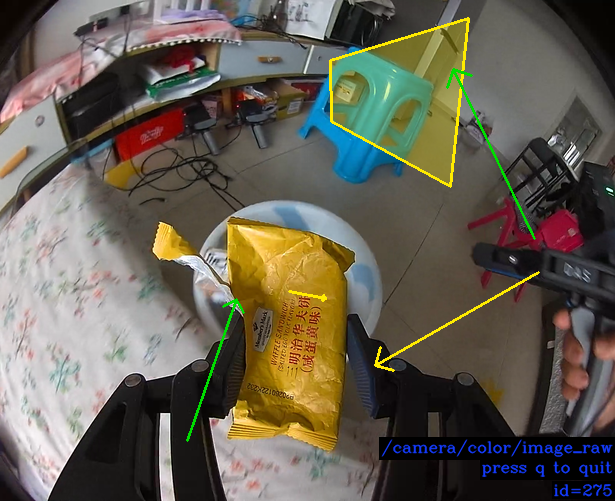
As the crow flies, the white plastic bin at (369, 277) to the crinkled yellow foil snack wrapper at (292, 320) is 17.5 cm.
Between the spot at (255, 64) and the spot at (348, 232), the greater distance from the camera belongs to the spot at (255, 64).
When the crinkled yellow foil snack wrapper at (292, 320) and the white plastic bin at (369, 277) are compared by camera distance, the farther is the white plastic bin.
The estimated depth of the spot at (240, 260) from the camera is 10.2 cm.
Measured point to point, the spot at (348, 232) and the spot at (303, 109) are 108.5 cm apart.
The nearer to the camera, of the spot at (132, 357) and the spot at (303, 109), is the spot at (132, 357).
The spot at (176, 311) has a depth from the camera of 17.1 cm.
